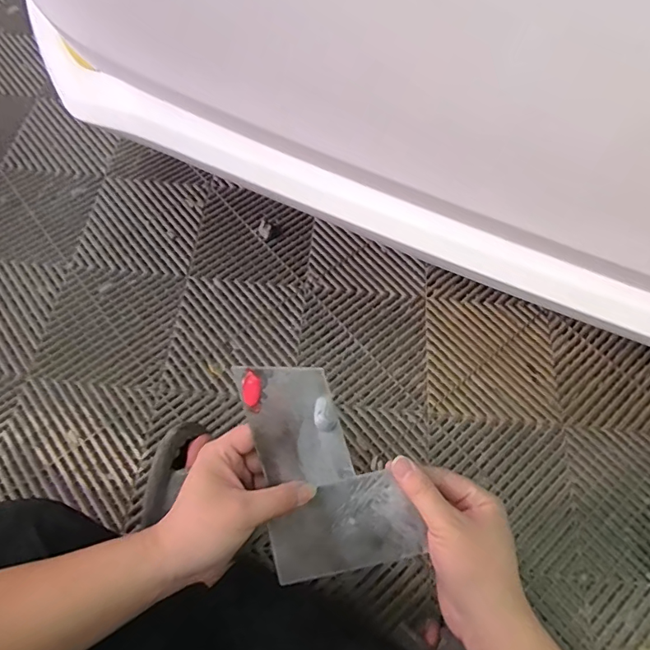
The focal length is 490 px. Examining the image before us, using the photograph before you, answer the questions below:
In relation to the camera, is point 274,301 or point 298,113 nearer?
point 298,113

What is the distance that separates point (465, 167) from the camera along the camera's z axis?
0.68m

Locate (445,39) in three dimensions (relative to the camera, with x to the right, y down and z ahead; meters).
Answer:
(0.143, -0.339, 0.582)

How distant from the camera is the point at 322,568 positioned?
0.41 metres

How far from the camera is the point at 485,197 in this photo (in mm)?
704

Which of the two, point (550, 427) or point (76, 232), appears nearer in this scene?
point (550, 427)

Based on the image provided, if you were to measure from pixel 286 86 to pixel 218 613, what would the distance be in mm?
589

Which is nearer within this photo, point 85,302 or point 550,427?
point 550,427

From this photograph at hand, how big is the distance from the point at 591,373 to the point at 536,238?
0.25 metres

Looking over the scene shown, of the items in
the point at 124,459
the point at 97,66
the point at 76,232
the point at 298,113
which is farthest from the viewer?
the point at 76,232

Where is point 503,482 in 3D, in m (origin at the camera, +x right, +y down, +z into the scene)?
(0.255, 0.225, 0.702)

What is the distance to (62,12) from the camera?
0.43 metres

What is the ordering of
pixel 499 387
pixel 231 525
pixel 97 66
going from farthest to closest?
pixel 499 387 → pixel 97 66 → pixel 231 525

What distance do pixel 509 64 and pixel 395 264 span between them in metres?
0.36

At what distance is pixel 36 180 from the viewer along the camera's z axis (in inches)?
36.60

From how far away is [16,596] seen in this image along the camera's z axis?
14.13 inches

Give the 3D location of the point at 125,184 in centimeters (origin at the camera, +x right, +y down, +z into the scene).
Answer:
(-38.0, -26.7, 93.5)

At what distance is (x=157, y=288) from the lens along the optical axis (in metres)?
0.83

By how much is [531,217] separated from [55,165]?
0.87 metres

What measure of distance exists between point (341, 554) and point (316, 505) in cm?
4.6

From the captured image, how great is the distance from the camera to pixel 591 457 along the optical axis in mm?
718

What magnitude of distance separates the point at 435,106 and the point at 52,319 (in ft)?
2.21

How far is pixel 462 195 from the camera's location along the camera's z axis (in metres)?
0.70
